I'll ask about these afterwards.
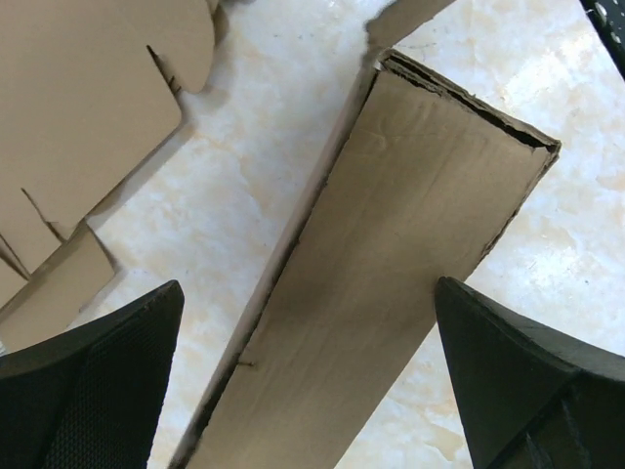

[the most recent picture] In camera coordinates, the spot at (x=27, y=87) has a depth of 346mm.
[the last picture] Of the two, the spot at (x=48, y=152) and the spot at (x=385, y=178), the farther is the spot at (x=48, y=152).
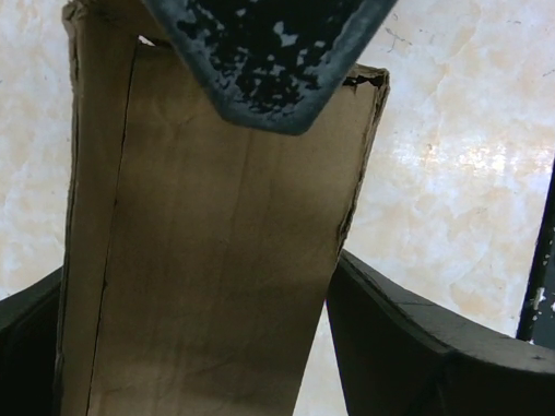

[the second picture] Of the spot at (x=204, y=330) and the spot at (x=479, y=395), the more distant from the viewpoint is the spot at (x=204, y=330).
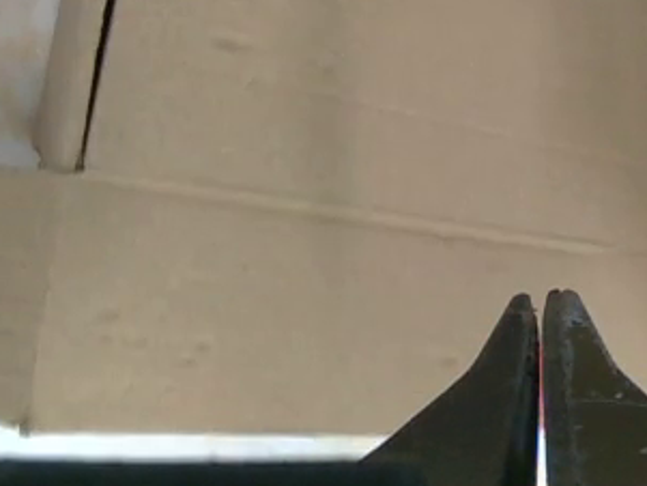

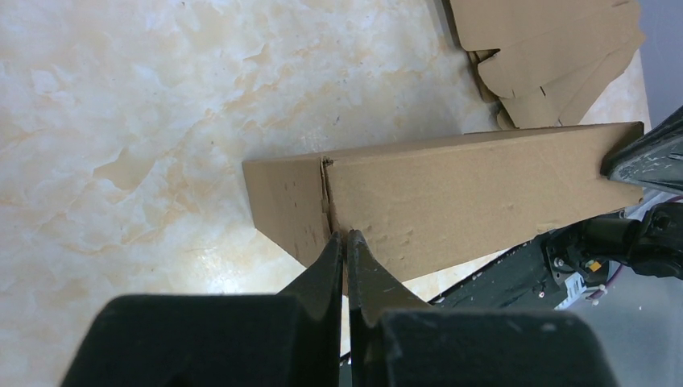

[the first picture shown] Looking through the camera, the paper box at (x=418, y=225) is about 140mm away.
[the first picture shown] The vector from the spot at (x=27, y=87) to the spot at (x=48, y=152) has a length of 54mm.
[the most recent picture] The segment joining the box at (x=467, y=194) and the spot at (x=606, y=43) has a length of 505mm.
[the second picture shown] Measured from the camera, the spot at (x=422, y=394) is 83mm away.
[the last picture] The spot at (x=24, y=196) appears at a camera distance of 245mm.
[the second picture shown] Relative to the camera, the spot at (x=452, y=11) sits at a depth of 270mm.
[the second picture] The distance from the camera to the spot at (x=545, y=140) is 278mm.
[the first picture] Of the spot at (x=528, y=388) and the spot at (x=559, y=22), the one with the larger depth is the spot at (x=559, y=22).
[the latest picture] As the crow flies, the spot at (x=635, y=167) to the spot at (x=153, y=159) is 354mm.
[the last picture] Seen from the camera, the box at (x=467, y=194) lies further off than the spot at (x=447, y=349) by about 150mm.
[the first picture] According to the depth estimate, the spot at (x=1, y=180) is 377mm from the camera.
